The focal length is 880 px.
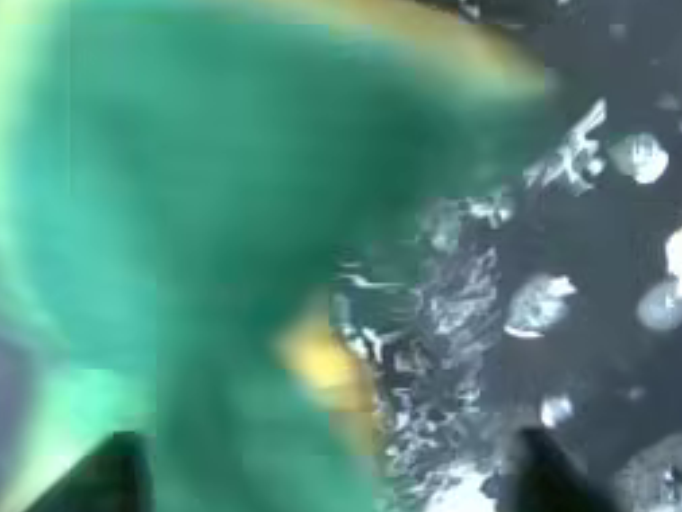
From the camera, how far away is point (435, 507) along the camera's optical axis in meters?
0.163

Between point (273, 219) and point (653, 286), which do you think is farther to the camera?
point (653, 286)

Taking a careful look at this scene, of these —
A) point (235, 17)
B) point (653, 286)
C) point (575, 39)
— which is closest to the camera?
point (235, 17)

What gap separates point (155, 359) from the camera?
0.113 meters

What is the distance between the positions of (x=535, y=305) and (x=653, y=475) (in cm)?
5.0

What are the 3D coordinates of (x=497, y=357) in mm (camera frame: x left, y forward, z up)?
(-26, 151, -17)

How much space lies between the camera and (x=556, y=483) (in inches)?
3.25

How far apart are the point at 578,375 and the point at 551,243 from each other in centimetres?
2.9

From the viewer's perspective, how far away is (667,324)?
0.156 m

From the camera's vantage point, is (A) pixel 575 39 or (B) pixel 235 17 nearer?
(B) pixel 235 17

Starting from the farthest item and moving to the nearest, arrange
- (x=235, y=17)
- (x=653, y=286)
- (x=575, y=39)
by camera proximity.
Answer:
(x=653, y=286) → (x=575, y=39) → (x=235, y=17)

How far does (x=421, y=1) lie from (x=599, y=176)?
1.70 inches

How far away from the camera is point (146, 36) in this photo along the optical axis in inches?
4.05

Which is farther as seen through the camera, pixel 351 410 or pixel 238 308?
pixel 351 410

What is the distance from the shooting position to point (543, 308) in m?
0.148

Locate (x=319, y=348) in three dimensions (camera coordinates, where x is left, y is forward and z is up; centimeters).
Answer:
(0.3, 12.9, -1.3)

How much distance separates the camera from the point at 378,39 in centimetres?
11.1

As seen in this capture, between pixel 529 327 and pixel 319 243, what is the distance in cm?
4.7

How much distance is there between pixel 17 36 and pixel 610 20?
0.272ft

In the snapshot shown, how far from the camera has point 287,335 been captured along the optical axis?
123mm

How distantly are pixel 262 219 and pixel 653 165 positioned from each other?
0.066 meters

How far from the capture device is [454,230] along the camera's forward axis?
13.4cm

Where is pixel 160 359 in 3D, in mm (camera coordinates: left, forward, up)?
(23, 113, -13)
